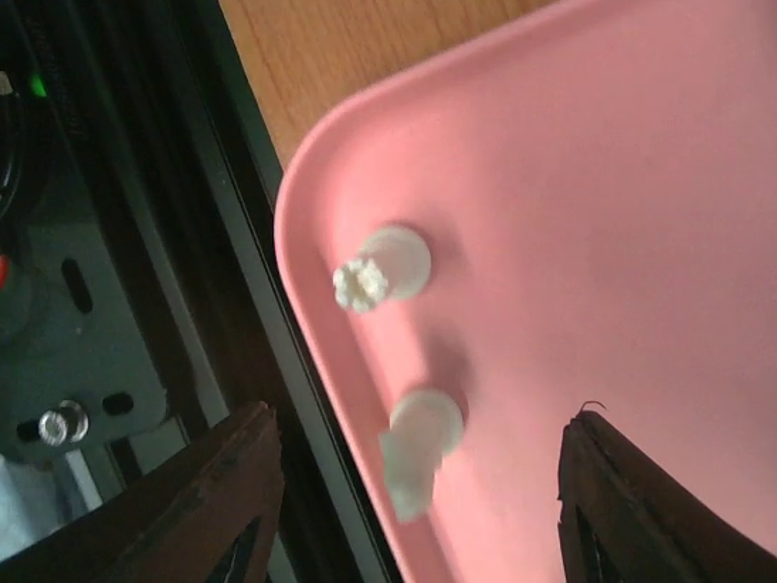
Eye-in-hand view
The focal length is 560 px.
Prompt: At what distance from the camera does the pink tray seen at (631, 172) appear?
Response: 4.6 inches.

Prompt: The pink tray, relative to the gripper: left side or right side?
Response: Right.

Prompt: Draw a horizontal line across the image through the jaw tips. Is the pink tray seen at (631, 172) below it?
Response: No.

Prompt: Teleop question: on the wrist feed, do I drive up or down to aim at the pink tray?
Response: Up.

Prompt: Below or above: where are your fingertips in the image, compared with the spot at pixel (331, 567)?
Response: Above.

